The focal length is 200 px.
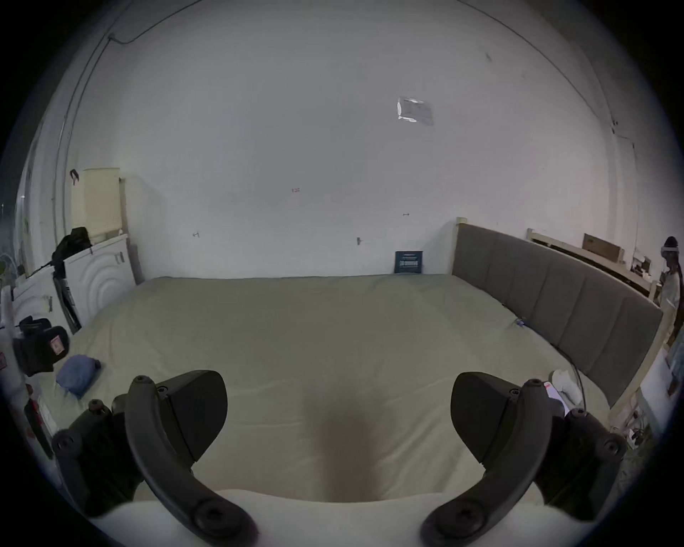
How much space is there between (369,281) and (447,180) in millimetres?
777

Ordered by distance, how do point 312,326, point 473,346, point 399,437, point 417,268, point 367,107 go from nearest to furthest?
point 399,437 < point 473,346 < point 312,326 < point 367,107 < point 417,268

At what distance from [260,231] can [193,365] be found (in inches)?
31.07

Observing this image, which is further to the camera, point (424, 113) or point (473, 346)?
point (424, 113)

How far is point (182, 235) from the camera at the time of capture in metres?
0.991

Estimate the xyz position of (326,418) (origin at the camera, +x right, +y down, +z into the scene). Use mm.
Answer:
(-31, 289, 338)

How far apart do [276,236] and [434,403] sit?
3.360 feet

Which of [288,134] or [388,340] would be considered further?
[288,134]

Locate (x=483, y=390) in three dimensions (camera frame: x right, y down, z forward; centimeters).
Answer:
(5.8, 4.7, 6.0)

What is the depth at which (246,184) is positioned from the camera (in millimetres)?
948

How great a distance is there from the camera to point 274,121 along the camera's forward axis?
840mm

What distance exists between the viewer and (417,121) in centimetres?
89.5

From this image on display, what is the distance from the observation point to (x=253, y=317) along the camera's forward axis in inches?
26.85

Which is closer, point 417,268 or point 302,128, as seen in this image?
point 302,128

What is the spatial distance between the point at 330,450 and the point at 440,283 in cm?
89.1

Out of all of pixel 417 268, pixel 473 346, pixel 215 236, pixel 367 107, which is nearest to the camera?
pixel 473 346

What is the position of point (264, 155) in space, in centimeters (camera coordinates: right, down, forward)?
(-41.1, -62.7, 90.4)

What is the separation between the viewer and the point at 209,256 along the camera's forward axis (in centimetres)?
105.5

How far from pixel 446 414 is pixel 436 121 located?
137.4 cm

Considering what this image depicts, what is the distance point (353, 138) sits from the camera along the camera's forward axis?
919mm

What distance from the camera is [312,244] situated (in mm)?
1095

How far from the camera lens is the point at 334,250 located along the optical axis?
111.9cm

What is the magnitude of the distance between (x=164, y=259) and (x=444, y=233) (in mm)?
1842
